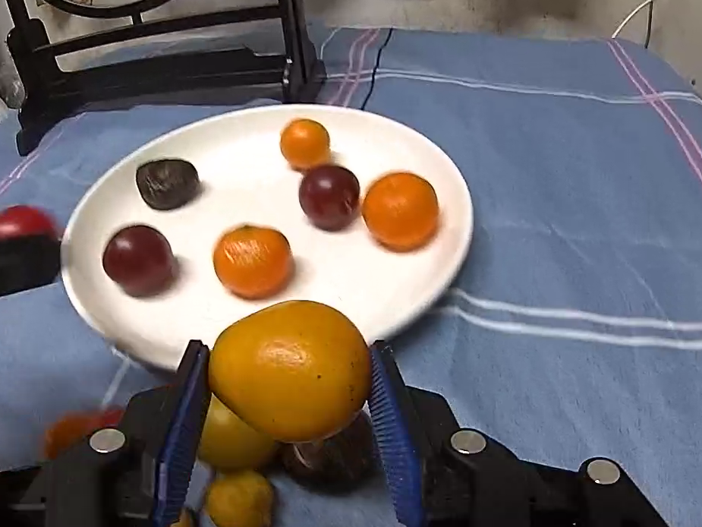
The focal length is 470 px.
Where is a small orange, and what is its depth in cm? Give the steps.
Position in the image: (402, 202)
Edge pixels: (400, 171), (400, 250)
Apparent span = 250 − 171 = 79 px
Actual span ≈ 4.5 cm
Depth = focal length × actual span ÷ apparent span = 470 × 4.5 ÷ 79 = 26.8 cm
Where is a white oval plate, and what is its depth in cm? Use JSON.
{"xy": [382, 288], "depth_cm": 25.3}
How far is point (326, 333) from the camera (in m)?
0.108
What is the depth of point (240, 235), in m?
0.251
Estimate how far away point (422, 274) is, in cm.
24.7
